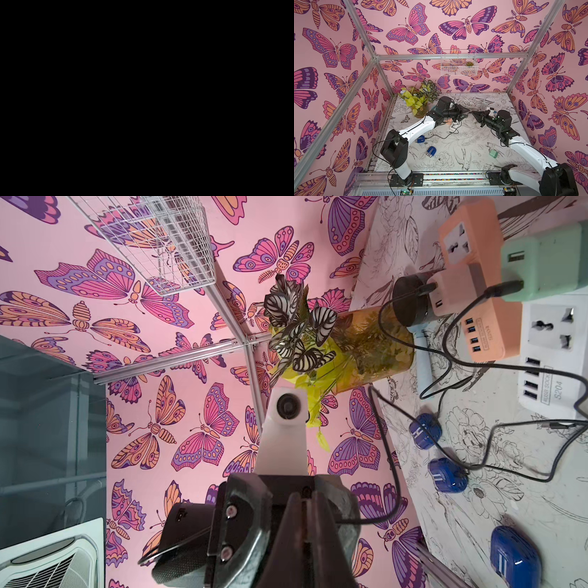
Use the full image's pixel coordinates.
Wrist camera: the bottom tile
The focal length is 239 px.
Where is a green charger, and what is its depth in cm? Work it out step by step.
Pixel: (551, 259)
Endpoints: (544, 231), (558, 294)
Size in pixels = √((558 - 544)² + (294 - 231)²) = 65 px
Actual size ≈ 4.0 cm
Depth = focal length × actual size / size in pixels = 239 × 4.0 / 65 = 14.7 cm
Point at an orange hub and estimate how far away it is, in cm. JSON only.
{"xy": [493, 331], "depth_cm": 25.0}
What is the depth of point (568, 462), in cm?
23.6
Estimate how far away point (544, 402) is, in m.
0.21
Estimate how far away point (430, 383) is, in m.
0.42
